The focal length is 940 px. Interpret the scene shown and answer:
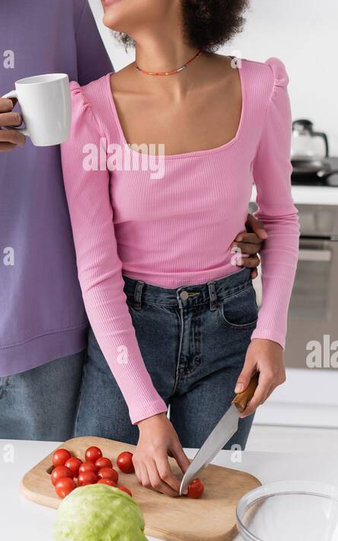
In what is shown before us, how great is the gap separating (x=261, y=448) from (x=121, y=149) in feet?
5.89

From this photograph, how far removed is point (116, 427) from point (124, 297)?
207mm

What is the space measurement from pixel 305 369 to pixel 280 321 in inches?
67.3

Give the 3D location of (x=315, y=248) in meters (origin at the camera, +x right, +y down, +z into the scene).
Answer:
(0.46, -0.07, 3.01)

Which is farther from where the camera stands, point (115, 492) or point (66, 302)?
point (66, 302)

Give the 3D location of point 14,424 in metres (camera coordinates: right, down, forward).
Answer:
(-0.25, 0.25, 1.54)

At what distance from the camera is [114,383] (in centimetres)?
148

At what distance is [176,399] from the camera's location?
4.95 feet

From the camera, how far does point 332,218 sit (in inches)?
117

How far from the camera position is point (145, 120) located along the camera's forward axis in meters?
1.46

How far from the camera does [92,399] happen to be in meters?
1.50

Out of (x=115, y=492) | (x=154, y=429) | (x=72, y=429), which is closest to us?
(x=115, y=492)

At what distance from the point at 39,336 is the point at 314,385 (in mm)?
1833

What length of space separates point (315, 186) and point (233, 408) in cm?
179

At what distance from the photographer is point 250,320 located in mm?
1508

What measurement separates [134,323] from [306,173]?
1.69m

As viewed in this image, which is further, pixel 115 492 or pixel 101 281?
pixel 101 281

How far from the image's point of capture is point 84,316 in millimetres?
1541

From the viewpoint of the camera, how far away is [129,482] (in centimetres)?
127

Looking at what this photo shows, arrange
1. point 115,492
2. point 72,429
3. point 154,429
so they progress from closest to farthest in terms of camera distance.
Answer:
point 115,492 → point 154,429 → point 72,429

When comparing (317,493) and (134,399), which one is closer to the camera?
(317,493)

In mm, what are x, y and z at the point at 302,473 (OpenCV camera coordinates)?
(181, 274, 1316)

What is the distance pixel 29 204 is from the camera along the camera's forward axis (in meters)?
1.44
